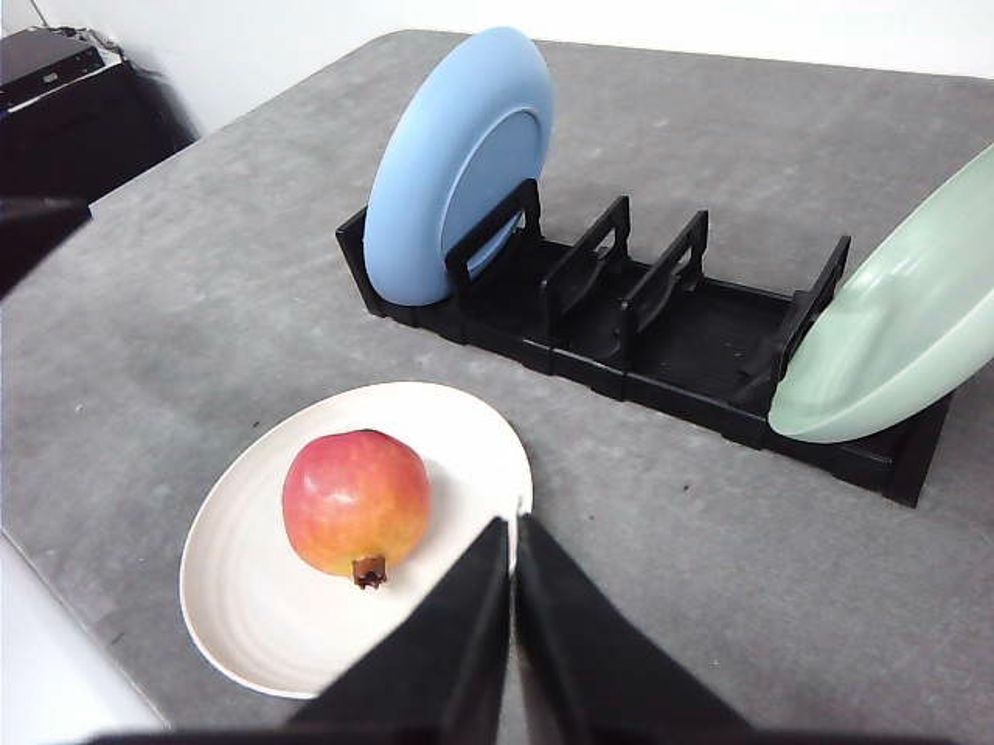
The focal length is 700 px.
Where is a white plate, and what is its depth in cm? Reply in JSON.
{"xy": [277, 624], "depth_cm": 37.3}
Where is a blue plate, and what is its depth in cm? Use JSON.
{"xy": [471, 135], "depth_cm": 41.8}
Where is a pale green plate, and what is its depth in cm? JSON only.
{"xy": [906, 332], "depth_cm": 39.2}
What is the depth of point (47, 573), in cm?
43.8
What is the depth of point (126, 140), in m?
1.588
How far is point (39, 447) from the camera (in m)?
0.524
